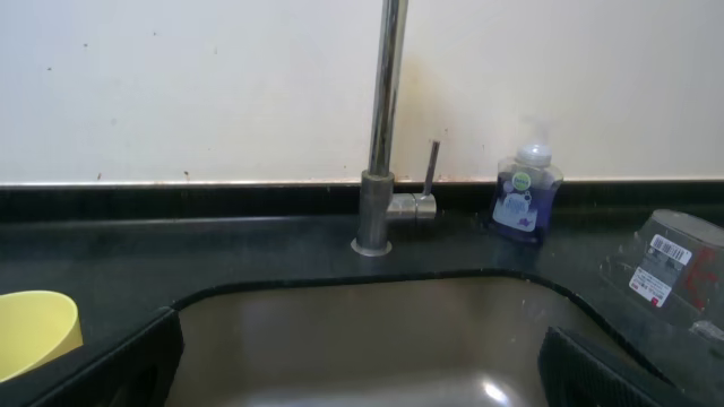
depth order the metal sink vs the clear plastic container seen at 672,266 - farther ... the metal sink
